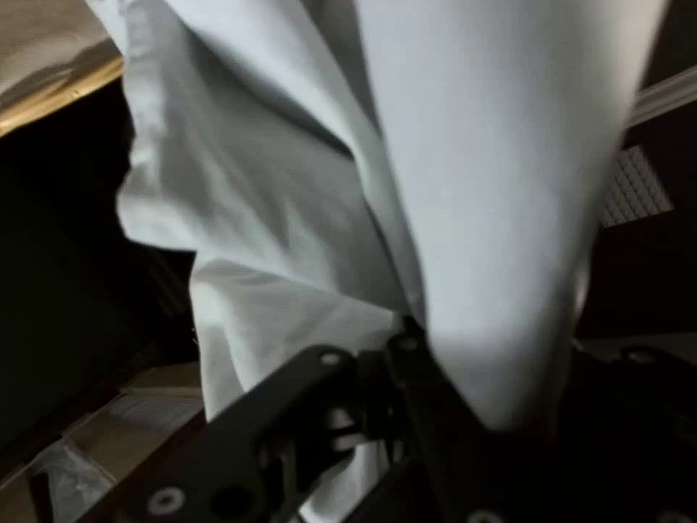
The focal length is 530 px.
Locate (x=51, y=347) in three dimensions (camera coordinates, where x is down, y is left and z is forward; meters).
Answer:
(0.218, 0.751, 1.349)

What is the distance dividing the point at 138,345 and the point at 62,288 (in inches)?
10.13

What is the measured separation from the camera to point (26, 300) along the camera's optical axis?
4.263ft

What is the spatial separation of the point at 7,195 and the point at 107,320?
389 millimetres

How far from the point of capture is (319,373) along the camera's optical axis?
0.368ft

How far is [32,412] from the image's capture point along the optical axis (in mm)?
1342

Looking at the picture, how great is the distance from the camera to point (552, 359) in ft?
0.345

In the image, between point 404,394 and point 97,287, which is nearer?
point 404,394

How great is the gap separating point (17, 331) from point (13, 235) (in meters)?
0.234

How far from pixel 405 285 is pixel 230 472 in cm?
7.5

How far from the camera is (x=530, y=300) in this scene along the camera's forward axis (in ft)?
0.333

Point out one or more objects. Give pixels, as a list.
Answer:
- white pillow case (421,182)

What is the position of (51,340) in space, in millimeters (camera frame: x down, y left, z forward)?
(199, 750, 1347)

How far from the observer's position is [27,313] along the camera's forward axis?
130.6 cm

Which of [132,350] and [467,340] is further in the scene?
[132,350]

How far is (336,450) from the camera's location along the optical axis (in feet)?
0.399

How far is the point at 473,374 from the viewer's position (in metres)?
0.109
